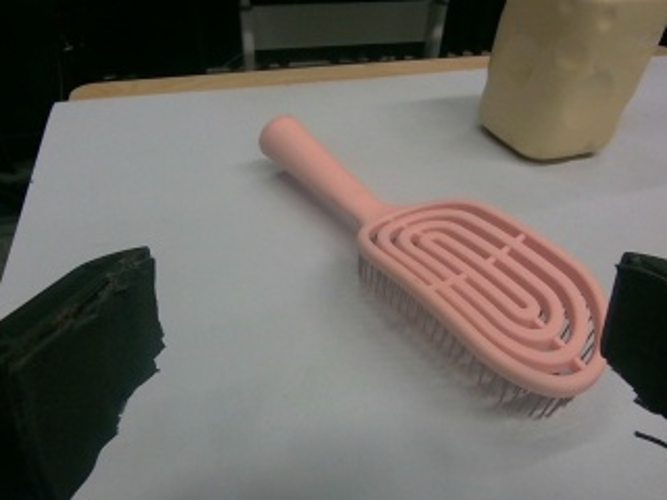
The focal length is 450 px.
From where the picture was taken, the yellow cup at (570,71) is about 28 centimetres away.
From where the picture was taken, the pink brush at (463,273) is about 19 centimetres away.
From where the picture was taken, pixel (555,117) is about 30 centimetres away.
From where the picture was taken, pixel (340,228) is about 26 centimetres away.
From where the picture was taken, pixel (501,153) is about 34 centimetres away.
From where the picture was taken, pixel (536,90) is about 30 centimetres away.
